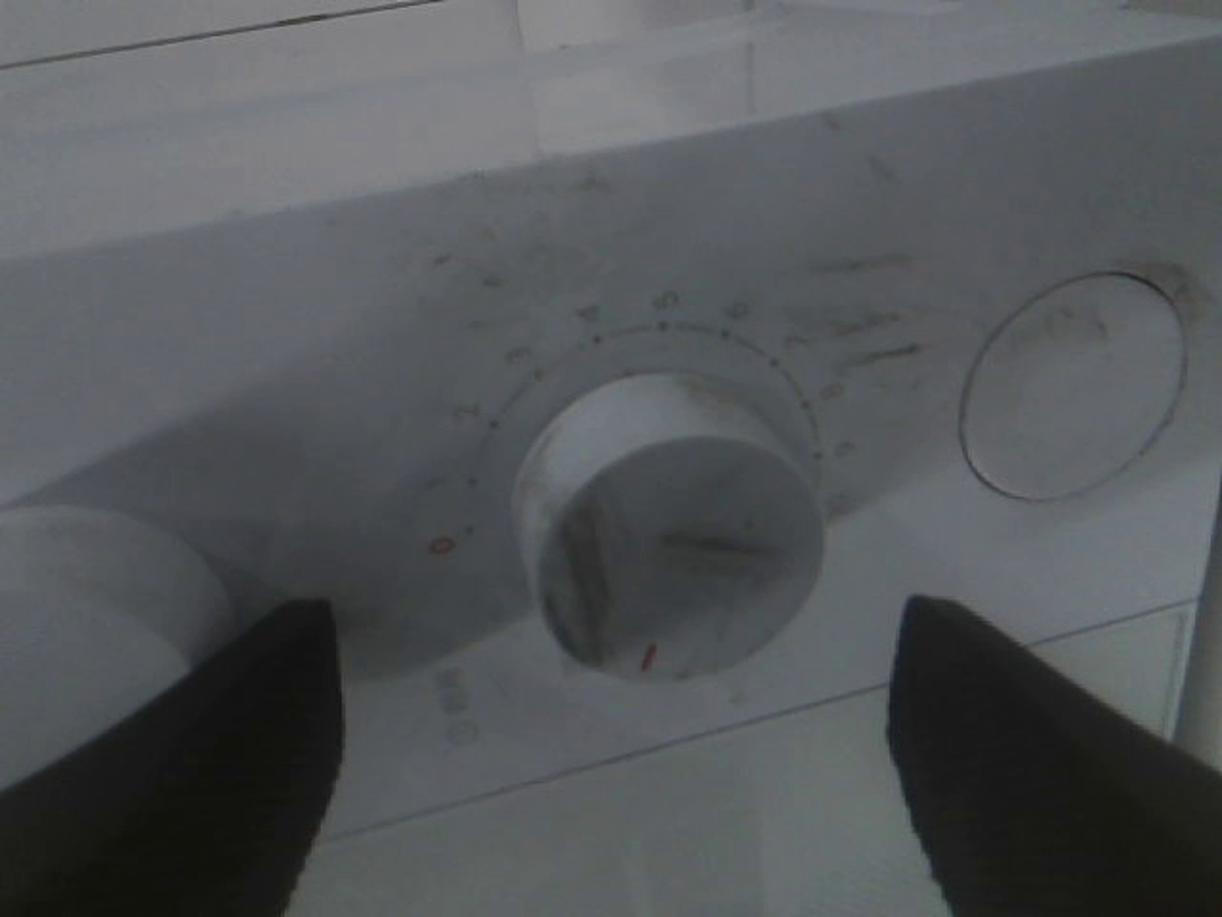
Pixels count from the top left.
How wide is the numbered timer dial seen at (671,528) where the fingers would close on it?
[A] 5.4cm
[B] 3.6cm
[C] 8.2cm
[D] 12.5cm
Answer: [B] 3.6cm
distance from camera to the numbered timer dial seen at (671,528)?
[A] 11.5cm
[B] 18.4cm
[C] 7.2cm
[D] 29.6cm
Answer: [A] 11.5cm
